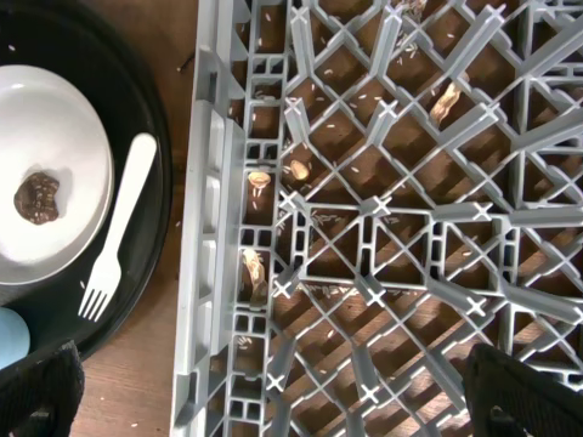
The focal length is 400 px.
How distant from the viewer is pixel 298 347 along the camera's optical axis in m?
0.311

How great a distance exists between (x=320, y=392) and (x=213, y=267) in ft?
0.443

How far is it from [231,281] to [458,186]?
0.185 meters

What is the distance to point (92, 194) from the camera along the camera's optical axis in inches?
12.93

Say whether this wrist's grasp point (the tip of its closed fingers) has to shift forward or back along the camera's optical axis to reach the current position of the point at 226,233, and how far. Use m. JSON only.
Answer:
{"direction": "forward", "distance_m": 0.183}

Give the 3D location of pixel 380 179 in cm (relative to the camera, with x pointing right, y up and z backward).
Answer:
(6.8, 3.0, -31.0)

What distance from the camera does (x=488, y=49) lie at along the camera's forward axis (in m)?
0.302

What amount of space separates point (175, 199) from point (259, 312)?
0.117m

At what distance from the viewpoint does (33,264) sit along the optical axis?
13.07 inches

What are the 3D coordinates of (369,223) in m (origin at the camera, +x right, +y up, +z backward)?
(0.058, -0.004, -0.300)

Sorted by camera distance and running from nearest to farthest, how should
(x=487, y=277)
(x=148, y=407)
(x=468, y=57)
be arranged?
(x=468, y=57) → (x=487, y=277) → (x=148, y=407)

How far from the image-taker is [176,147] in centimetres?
32.9

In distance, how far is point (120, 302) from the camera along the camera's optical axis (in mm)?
318

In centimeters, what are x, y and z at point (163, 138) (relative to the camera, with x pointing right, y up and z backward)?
(-10.7, 6.6, -32.2)

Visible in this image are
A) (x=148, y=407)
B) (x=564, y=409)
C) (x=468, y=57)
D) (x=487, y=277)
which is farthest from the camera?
(x=148, y=407)

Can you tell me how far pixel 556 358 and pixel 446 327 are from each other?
0.244 feet

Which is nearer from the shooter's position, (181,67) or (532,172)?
(532,172)

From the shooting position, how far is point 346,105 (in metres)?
0.309

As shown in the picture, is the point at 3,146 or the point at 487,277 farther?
the point at 3,146

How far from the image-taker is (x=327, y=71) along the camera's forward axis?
31.4cm

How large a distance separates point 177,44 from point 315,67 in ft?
0.402

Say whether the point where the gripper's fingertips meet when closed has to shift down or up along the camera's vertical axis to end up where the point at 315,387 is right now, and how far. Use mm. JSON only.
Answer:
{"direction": "down", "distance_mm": 95}

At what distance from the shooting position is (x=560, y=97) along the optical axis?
0.285m

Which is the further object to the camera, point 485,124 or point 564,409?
point 485,124

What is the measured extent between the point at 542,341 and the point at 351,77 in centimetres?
23.7

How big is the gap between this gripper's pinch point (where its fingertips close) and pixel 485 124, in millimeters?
198

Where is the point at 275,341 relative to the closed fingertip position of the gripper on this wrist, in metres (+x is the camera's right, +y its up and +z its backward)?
(-0.007, -0.062, -0.214)
